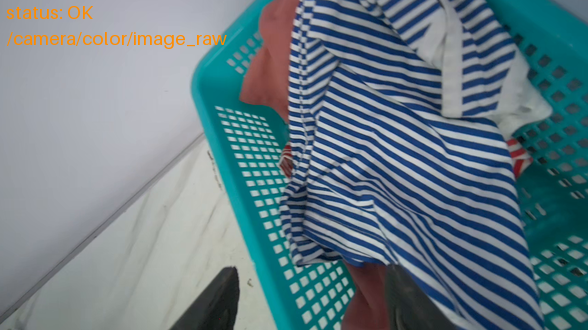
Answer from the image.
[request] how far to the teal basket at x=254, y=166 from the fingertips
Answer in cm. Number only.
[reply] 16.1
